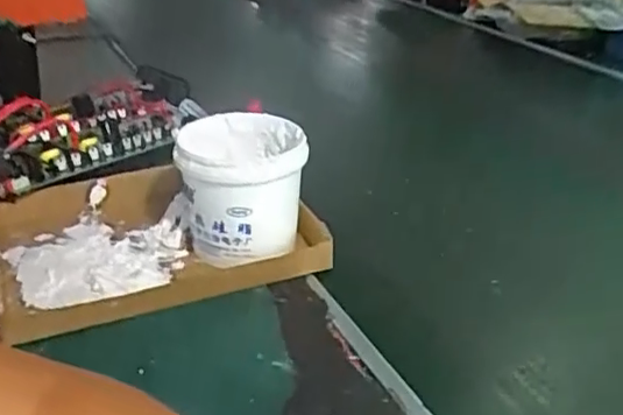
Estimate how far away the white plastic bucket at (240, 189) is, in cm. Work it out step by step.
Endpoints: (240, 112), (240, 265)
Actual span ≈ 15.5 cm
Span in pixels = 265 - 112 = 153 px
Focal length ≈ 680 px
Depth = focal length · actual span / span in pixels = 680 · 15.5 / 153 = 68.9 cm
